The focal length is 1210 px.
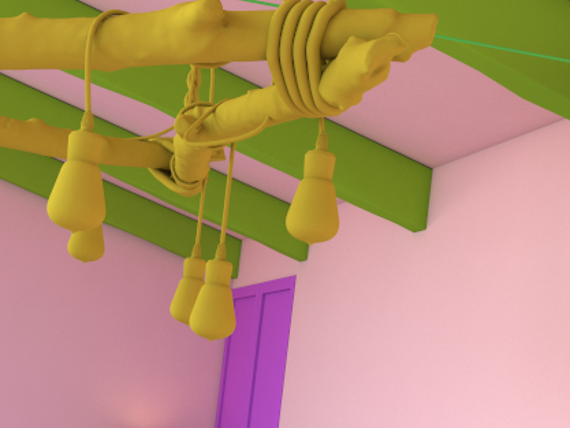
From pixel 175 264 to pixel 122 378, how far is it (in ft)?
3.01

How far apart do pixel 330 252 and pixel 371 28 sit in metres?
4.74

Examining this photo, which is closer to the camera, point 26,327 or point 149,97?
point 149,97

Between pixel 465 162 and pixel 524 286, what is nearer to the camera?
pixel 524 286

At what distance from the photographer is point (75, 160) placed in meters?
2.12

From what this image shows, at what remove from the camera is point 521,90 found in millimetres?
3557

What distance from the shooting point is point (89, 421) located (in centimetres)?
860

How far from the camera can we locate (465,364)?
15.9 feet

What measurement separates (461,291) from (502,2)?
180cm

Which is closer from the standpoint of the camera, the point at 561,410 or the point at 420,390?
the point at 561,410

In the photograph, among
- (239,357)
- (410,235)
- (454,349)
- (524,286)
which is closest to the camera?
(524,286)

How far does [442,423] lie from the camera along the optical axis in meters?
4.97

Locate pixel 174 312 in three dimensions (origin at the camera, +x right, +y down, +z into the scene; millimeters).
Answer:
(-288, 256, 3142)

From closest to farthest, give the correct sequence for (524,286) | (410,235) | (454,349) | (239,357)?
(524,286), (454,349), (410,235), (239,357)

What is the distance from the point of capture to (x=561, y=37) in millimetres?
3499

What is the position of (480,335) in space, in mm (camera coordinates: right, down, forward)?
(770, 480, 4754)

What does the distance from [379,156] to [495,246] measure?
896mm

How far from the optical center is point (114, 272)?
8.78 metres

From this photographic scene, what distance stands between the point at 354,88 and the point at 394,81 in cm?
263

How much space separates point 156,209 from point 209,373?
49.8 inches

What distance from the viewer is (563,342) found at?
162 inches

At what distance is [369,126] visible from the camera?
5298mm

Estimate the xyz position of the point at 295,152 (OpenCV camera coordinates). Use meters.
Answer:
(0.05, -0.27, 5.36)
